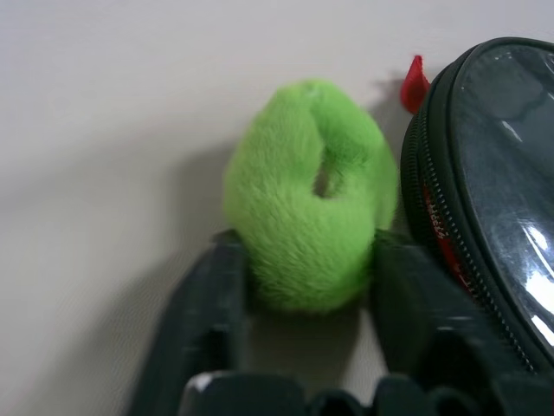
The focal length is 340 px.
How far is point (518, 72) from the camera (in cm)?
12.7
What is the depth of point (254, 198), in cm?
8.3
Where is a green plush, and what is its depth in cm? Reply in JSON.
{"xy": [307, 195], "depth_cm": 8.4}
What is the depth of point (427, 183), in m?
0.096
